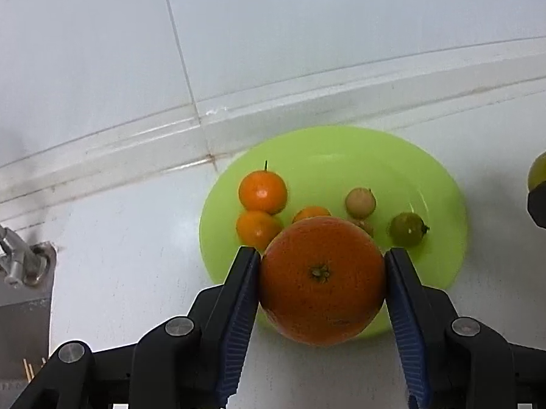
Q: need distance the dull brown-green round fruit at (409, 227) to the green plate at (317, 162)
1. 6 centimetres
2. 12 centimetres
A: 2
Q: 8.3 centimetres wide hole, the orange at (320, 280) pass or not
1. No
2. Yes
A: 2
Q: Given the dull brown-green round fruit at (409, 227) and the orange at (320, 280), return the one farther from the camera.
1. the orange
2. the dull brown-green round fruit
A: 2
